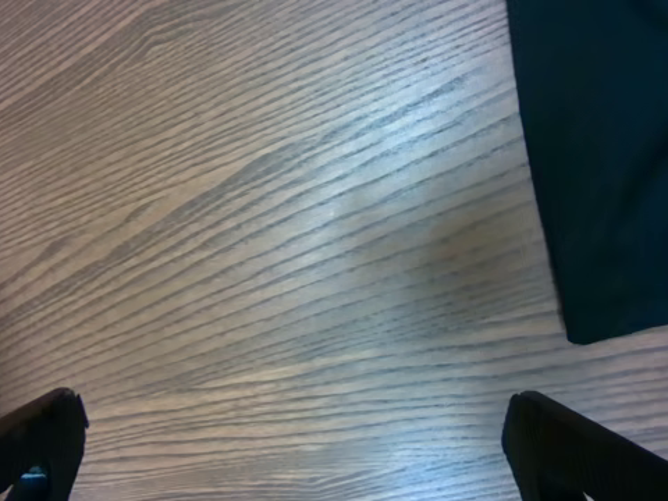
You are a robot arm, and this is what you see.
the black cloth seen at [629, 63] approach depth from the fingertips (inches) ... 5
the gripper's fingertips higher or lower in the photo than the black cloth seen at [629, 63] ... lower
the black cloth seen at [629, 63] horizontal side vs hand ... right
